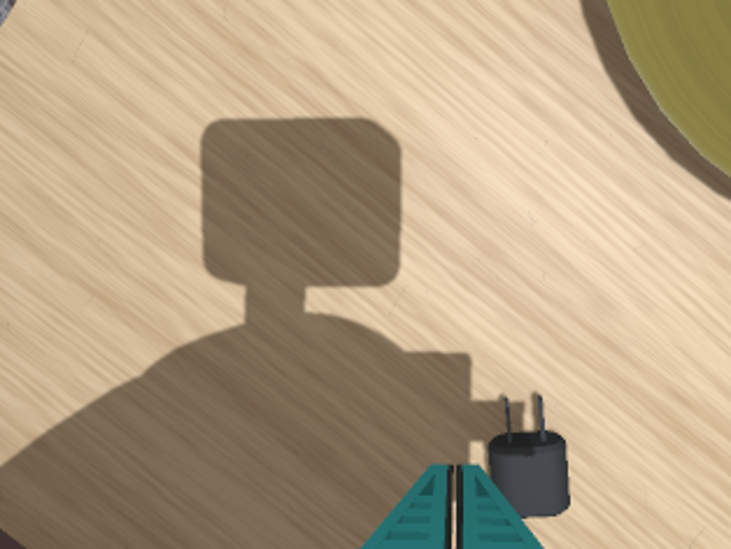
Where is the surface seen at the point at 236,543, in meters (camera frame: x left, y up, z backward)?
(0.053, -0.113, -0.254)

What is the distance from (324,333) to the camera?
0.767 feet

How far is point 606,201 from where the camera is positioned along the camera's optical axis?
20.5 centimetres

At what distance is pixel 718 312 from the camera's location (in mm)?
201

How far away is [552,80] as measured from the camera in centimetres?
20.3

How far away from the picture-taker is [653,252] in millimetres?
203

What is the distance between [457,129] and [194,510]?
0.627ft

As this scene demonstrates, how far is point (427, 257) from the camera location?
0.726ft

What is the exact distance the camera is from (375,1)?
0.696ft

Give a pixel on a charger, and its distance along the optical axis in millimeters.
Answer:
(531,468), 206 millimeters

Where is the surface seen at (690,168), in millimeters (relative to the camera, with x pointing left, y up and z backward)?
(-119, 39, -197)

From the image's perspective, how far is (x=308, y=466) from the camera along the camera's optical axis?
243 millimetres

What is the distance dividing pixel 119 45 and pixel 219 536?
201mm
